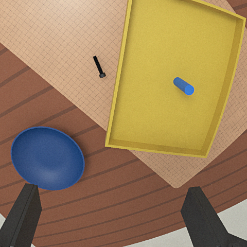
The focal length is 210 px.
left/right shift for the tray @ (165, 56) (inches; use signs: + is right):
5
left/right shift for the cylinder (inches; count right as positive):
5
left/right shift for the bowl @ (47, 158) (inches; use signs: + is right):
-5
